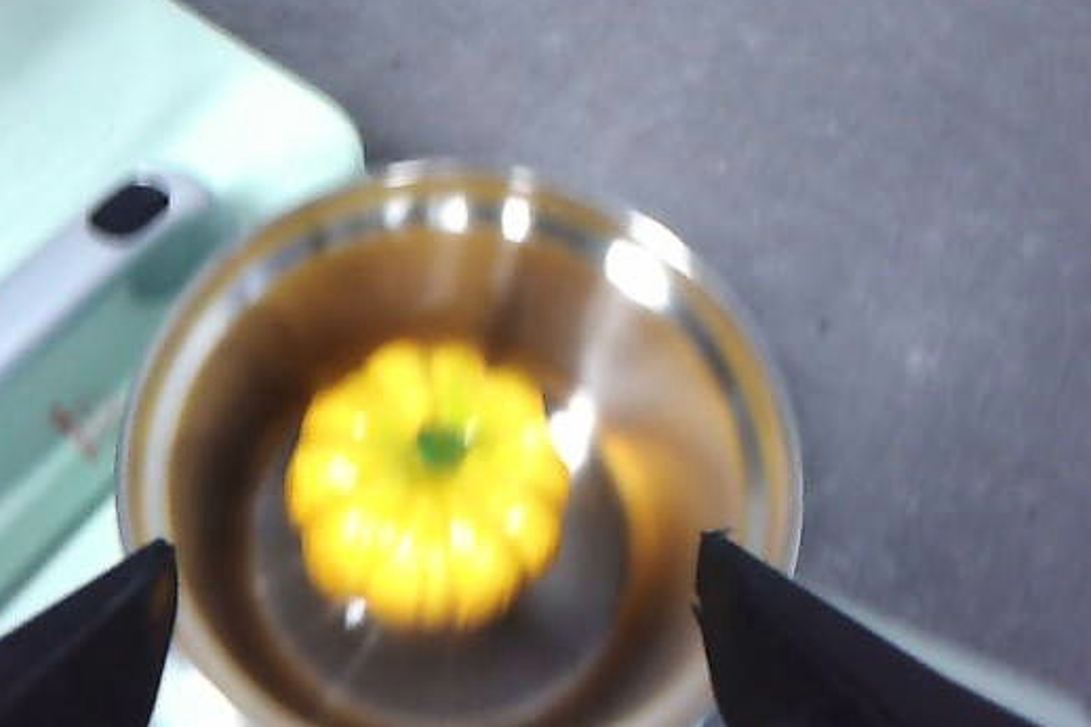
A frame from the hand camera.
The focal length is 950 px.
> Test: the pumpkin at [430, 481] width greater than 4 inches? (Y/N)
N
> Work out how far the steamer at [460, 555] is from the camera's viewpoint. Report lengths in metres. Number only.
0.246
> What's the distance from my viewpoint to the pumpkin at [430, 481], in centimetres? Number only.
25.1
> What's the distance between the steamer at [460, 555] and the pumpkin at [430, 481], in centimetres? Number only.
2.0
